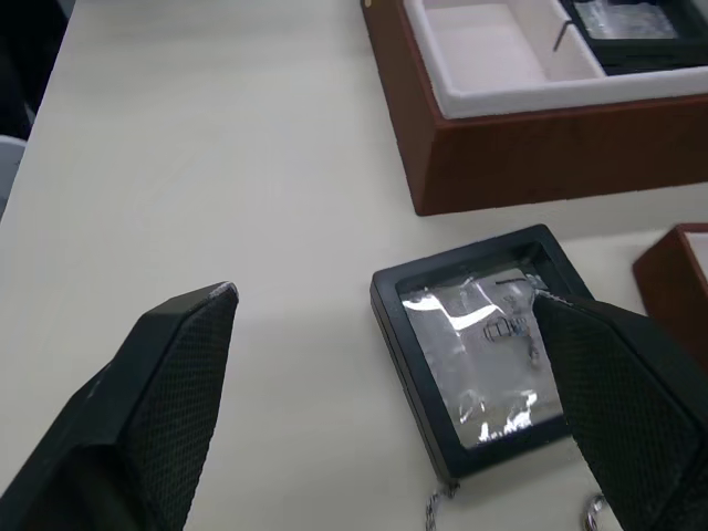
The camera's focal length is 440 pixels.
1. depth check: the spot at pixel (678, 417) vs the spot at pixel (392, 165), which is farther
That would be the spot at pixel (392, 165).
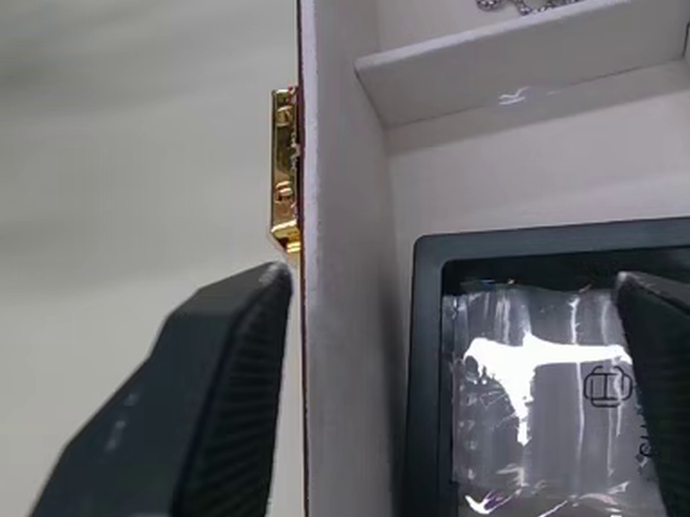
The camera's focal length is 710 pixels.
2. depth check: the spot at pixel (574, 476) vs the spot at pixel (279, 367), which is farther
That would be the spot at pixel (574, 476).
